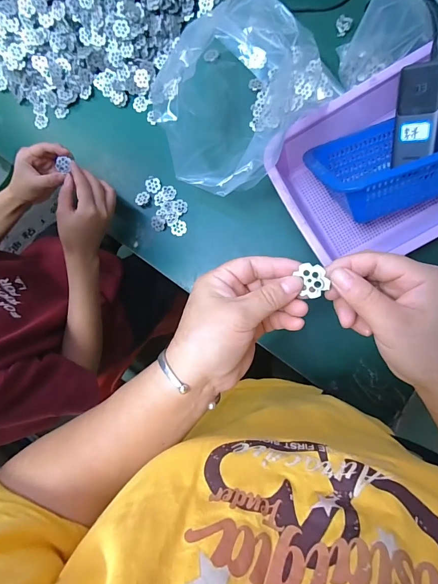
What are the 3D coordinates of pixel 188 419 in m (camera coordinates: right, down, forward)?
(-0.022, 0.093, 0.245)

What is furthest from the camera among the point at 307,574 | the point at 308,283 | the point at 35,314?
the point at 35,314

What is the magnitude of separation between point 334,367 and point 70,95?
630 mm

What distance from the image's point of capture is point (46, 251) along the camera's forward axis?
27.50 inches

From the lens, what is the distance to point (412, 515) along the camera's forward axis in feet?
0.567

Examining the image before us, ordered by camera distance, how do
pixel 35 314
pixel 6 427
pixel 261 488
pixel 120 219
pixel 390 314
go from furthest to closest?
pixel 120 219 → pixel 35 314 → pixel 6 427 → pixel 390 314 → pixel 261 488

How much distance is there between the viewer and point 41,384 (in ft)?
1.391

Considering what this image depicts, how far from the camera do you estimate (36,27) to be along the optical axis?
52.3cm

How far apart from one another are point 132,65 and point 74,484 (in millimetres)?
594

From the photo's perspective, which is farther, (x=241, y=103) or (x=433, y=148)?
(x=241, y=103)

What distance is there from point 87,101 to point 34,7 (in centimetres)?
13.7

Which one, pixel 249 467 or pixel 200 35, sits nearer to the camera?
pixel 249 467

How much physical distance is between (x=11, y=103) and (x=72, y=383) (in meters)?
0.510

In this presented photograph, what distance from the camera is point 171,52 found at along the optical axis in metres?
0.536

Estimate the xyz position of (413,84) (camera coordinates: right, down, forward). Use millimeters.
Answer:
(241, -258, 394)

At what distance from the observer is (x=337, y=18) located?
0.502m

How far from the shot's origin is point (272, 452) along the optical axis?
8.26 inches

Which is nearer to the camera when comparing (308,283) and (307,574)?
(307,574)

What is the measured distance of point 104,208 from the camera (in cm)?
48.4

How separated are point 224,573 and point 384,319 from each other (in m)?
0.162

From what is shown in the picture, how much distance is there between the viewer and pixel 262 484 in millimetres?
187

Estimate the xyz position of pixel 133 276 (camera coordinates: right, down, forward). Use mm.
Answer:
(-189, -35, 740)

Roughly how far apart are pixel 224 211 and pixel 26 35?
16.84 inches
